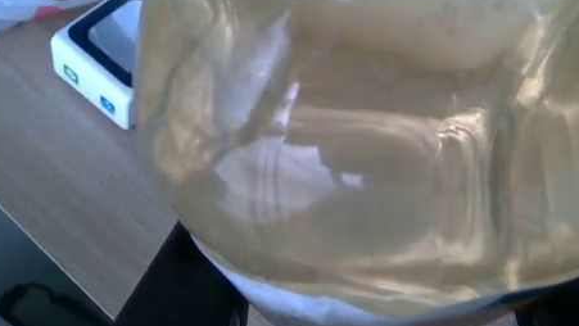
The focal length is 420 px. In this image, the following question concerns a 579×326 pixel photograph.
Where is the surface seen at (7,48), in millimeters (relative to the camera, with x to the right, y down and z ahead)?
(-279, -115, 441)

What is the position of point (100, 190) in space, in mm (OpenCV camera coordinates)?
(-177, 26, 416)

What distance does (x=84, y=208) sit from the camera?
15.98 inches

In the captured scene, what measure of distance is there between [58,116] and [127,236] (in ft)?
0.46

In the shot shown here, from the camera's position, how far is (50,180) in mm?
406

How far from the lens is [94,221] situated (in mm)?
404

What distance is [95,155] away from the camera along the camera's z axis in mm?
428

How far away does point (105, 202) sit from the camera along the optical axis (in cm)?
41.4

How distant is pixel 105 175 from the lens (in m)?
0.42

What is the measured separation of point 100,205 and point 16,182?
7.2cm

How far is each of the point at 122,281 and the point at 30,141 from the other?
0.16 metres

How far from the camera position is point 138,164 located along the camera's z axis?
0.43 metres

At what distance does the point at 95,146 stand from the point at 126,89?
75 mm

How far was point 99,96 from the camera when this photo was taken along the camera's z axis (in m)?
0.41

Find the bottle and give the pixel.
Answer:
(423, 117)
